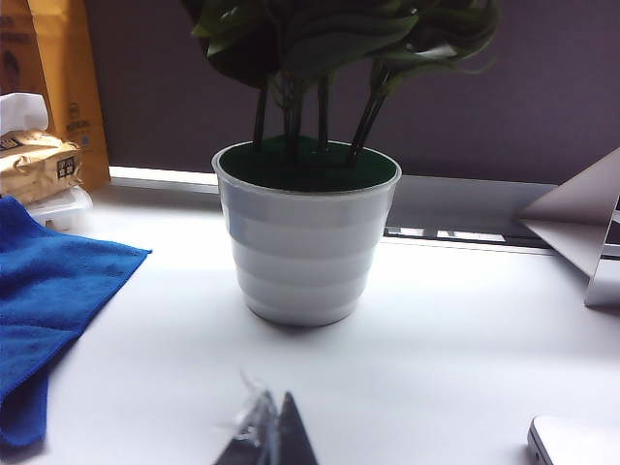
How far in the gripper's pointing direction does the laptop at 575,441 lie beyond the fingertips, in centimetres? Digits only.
10.9
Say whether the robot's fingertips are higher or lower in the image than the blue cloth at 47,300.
Lower
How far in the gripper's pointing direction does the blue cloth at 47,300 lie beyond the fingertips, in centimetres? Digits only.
24.3
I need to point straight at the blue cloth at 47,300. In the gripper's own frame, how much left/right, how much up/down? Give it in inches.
left: 9.0, down: 6.3
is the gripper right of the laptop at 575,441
No
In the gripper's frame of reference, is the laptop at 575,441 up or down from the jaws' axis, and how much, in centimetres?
down: 16.0
